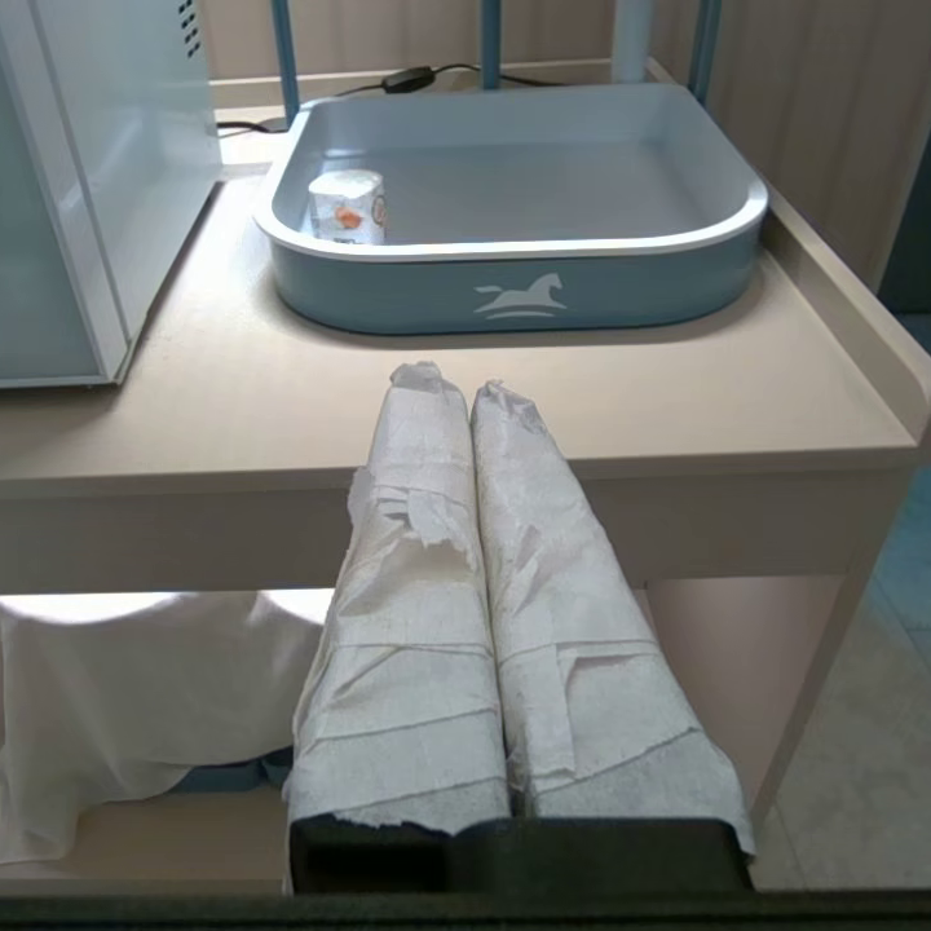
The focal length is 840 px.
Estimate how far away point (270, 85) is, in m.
0.945
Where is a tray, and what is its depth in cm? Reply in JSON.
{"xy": [577, 198], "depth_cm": 70.4}
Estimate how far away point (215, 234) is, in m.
0.668
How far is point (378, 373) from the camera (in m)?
0.516
